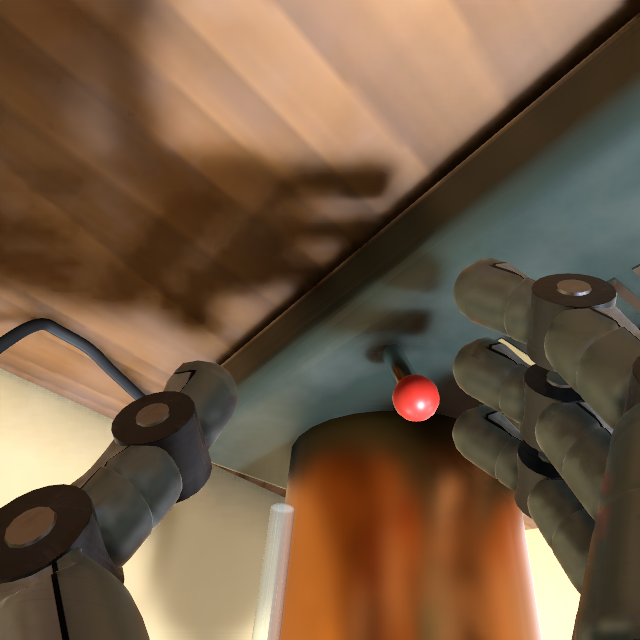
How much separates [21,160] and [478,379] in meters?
0.176

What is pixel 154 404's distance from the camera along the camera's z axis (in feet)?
0.343

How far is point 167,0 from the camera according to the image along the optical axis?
14.1 cm

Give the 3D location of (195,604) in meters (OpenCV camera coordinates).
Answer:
(-0.083, 0.189, 0.343)

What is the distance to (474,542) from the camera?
0.633 ft

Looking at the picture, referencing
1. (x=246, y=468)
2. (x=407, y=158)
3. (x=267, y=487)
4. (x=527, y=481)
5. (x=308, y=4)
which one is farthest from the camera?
(x=267, y=487)

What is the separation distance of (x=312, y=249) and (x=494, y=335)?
78 mm

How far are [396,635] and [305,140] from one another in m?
0.166

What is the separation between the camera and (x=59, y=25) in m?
0.149

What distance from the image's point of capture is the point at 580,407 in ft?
0.303

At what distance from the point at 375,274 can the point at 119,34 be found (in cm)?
10.5

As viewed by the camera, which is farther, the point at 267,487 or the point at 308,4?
the point at 267,487

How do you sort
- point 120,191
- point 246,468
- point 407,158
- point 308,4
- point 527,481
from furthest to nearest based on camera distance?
point 246,468
point 120,191
point 407,158
point 308,4
point 527,481

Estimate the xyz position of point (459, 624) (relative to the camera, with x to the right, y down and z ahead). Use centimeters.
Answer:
(4.7, 10.2, 17.4)

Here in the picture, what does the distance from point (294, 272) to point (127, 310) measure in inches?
3.51

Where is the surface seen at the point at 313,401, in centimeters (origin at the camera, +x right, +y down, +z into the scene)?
(-0.3, 3.5, 22.4)

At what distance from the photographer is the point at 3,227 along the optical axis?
214 mm

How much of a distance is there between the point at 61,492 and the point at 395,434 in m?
0.152

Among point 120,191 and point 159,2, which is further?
point 120,191

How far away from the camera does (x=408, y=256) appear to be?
165 mm

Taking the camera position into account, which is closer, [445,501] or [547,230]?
[547,230]

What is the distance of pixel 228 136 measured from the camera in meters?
0.172

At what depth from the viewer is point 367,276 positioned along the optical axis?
0.179 m
